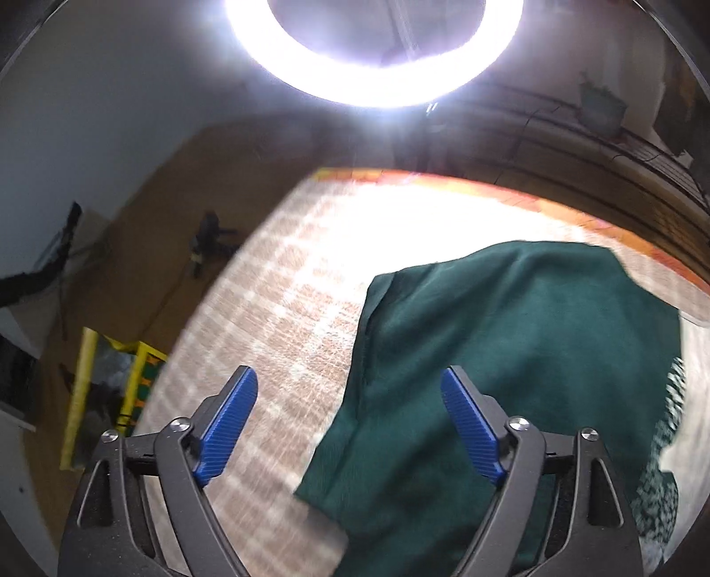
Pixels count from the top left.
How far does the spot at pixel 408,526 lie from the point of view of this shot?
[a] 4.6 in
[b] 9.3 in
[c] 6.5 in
a
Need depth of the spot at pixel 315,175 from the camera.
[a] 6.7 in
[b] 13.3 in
b
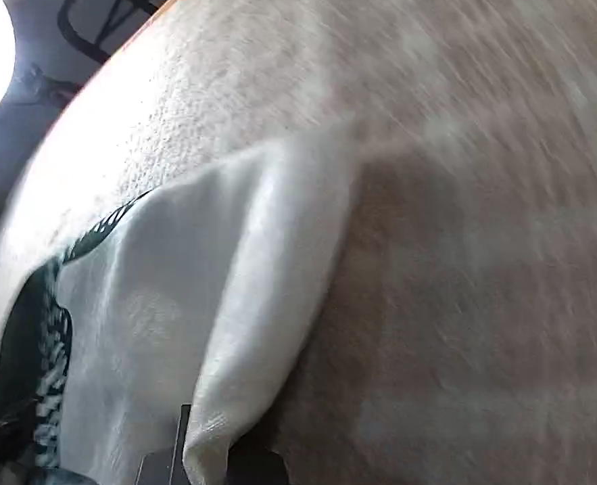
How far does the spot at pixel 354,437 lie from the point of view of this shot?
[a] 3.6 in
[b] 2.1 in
a
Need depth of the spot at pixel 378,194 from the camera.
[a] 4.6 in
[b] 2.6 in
a
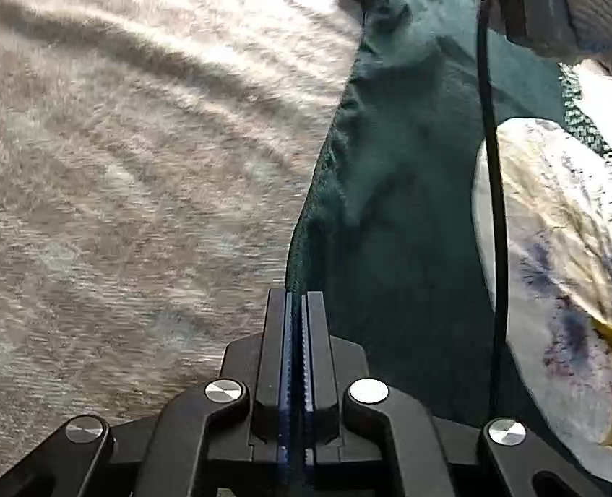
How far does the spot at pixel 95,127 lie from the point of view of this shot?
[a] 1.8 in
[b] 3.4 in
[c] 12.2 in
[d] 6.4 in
d
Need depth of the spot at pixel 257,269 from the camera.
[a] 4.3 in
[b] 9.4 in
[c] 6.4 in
c
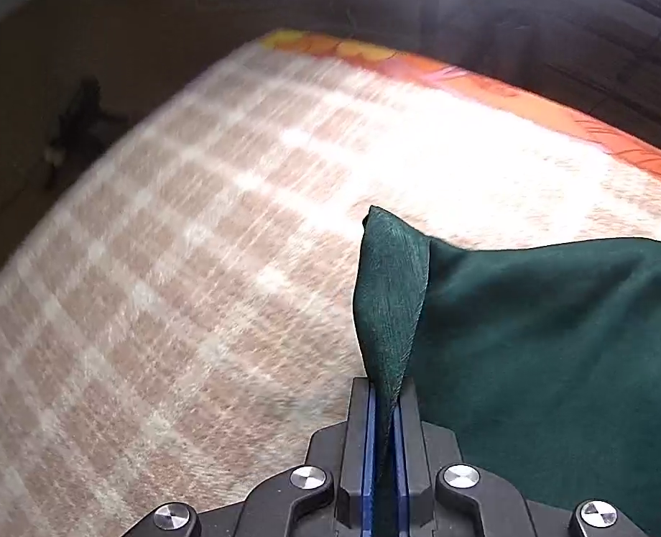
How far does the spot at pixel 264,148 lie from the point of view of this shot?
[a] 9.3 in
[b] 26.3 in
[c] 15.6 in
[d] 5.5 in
a
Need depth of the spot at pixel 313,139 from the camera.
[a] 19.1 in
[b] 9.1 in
b
